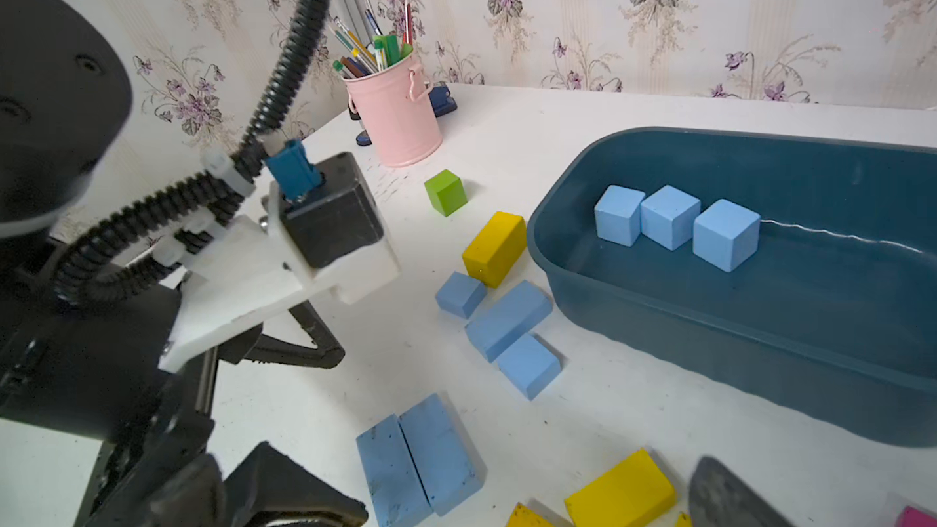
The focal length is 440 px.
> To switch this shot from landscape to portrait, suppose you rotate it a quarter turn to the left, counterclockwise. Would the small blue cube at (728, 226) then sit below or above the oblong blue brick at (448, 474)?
above
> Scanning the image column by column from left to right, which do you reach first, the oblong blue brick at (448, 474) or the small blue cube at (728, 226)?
the oblong blue brick
